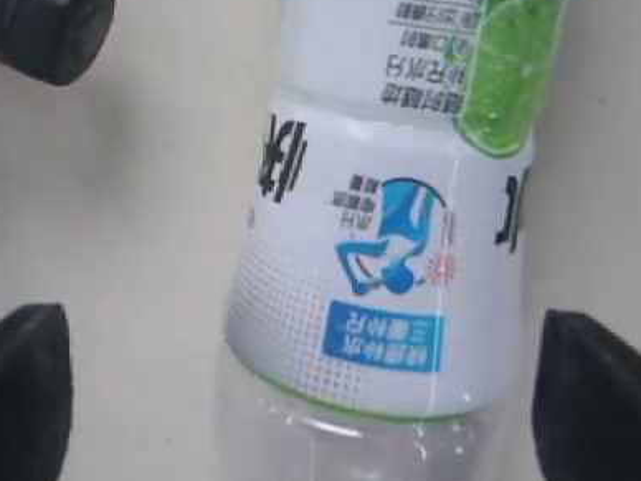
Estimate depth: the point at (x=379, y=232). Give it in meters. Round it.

0.16 meters

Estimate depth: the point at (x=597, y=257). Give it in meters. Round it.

0.22 meters

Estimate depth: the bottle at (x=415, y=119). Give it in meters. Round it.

0.16 meters

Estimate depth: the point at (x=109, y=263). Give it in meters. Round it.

0.24 meters

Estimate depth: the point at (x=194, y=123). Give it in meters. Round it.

0.23 meters

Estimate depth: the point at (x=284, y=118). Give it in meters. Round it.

0.17 meters

